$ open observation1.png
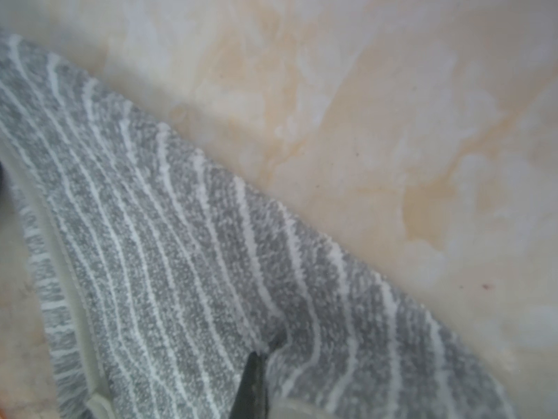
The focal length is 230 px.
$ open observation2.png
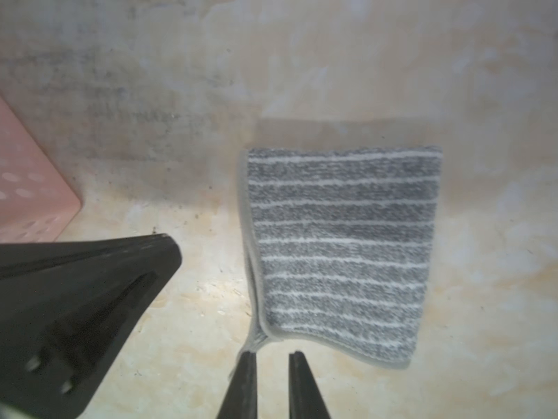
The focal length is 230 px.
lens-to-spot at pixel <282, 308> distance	17.5 cm
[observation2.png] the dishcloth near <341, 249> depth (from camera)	15.4 cm
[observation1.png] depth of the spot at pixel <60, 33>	10.4 cm
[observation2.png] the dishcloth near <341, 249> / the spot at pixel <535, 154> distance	12.5 cm
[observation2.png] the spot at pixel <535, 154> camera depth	13.9 cm
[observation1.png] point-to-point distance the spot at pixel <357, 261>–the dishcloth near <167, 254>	7.7 cm
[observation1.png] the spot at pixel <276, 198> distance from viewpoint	8.6 cm
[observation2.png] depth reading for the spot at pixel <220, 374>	22.0 cm
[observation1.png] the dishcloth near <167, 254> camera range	9.9 cm
